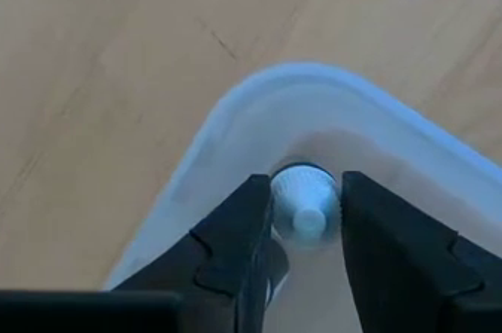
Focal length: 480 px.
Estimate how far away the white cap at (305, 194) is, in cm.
10.5
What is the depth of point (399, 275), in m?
0.071
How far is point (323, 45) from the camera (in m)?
0.147
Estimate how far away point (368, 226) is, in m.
0.083
